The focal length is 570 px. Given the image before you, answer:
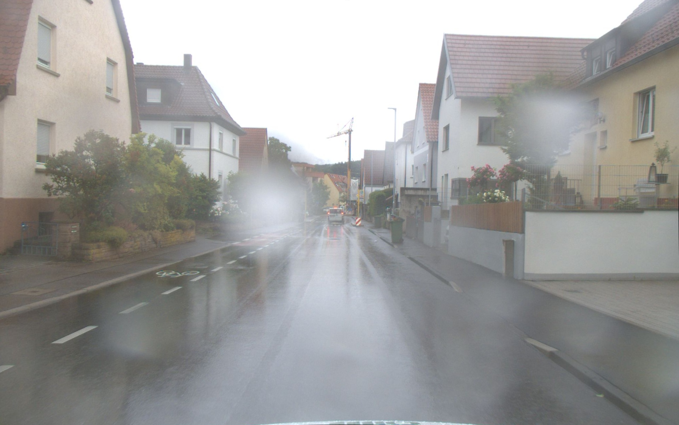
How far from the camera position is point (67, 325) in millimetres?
15276

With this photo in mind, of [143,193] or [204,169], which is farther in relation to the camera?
[204,169]

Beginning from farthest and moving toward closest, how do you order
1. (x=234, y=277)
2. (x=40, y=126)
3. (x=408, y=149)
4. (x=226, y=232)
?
1. (x=408, y=149)
2. (x=234, y=277)
3. (x=226, y=232)
4. (x=40, y=126)

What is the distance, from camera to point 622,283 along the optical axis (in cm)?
1141

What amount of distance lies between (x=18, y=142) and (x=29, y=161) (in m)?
0.70

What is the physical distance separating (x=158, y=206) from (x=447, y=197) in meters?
17.8

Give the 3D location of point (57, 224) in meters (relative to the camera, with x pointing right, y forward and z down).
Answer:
(-7.35, 14.61, 0.38)

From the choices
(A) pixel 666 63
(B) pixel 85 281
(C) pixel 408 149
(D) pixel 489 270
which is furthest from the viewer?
(C) pixel 408 149

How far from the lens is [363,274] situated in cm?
5730

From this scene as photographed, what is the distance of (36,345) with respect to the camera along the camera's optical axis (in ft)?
53.8

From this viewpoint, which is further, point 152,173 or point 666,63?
point 152,173

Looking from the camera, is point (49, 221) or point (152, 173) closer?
point (49, 221)

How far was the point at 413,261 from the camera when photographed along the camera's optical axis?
18044mm

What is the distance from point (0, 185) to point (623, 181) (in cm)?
1758

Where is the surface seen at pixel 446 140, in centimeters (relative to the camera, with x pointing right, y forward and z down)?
(592, 3344, -380)

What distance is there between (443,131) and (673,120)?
1925 cm

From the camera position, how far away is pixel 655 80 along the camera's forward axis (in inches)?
614

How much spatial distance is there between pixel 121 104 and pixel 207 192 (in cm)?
1397

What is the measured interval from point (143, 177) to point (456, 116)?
58.8 feet

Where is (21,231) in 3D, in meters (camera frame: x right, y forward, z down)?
(-8.80, 15.54, 0.59)

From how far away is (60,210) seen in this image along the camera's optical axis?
1769 centimetres

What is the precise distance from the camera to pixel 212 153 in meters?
38.3

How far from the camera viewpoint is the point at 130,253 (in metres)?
17.4
